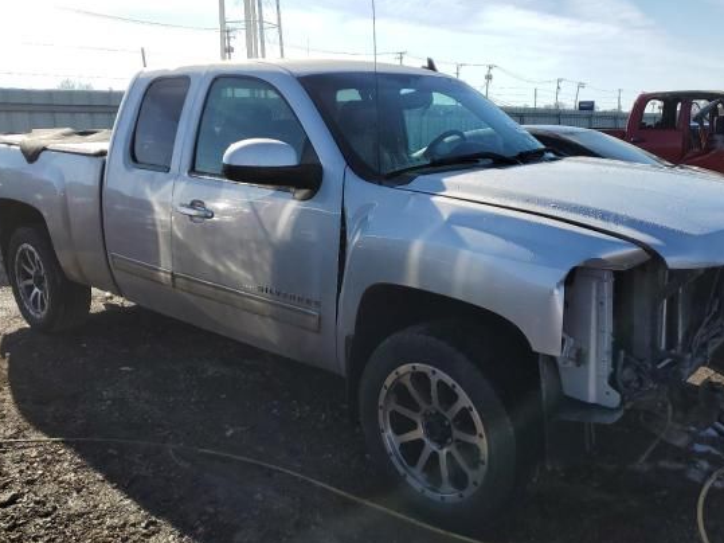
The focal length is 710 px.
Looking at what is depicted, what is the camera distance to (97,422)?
158 inches

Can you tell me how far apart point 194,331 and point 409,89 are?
2.74m

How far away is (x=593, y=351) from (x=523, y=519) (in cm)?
94

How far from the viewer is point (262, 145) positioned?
307cm

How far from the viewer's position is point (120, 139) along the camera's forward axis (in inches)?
175

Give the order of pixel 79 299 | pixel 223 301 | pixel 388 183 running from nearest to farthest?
pixel 388 183 → pixel 223 301 → pixel 79 299

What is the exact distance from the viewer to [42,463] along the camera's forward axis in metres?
3.58

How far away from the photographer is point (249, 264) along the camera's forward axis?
11.6ft

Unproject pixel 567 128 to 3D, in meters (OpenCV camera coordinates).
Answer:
(2.19, -1.52, 7.44)

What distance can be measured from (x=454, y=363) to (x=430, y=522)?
2.40ft

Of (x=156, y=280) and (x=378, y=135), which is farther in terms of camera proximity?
(x=156, y=280)

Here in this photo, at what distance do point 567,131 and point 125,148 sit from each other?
4695 millimetres

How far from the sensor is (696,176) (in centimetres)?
340

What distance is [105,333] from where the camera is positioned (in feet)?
18.3

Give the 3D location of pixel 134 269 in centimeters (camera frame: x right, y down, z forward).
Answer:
(-138, -1, 435)

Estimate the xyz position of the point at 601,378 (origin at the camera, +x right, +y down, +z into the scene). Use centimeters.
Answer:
(84, 37, 245)

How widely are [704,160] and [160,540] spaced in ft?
28.6

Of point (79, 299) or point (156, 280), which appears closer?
point (156, 280)

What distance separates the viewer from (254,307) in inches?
141

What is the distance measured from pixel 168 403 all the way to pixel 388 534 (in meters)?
1.85

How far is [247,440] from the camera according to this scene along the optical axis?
3.76 meters

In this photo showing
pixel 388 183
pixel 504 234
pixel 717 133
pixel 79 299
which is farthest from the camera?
pixel 717 133

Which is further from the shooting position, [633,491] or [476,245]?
[633,491]
